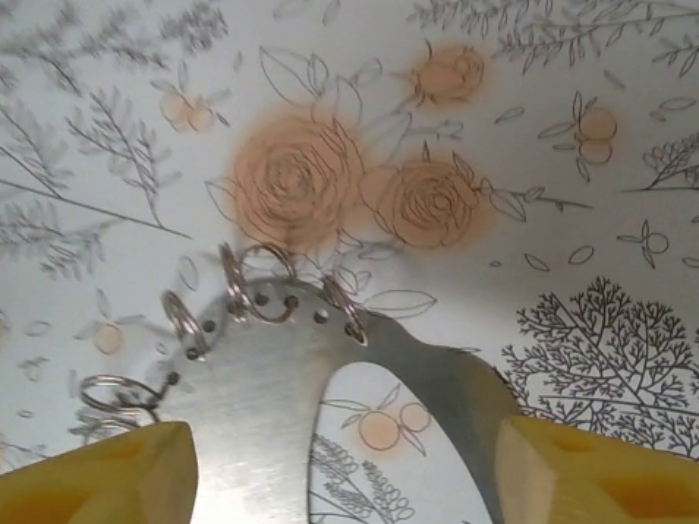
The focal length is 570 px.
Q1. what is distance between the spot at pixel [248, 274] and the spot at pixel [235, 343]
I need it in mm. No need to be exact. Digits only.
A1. 21

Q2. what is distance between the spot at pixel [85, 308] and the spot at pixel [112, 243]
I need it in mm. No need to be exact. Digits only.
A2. 22

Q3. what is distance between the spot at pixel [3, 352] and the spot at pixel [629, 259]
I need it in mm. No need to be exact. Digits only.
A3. 197

